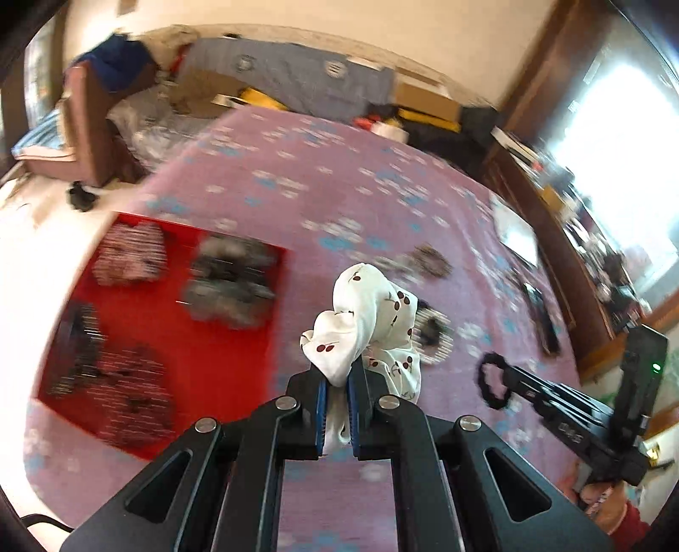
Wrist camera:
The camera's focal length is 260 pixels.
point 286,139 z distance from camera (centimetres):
48.6
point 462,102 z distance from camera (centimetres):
130.9
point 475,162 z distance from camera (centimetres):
120.5
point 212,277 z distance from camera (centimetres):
22.6
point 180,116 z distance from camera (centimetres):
106.6
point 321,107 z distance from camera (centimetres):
127.6
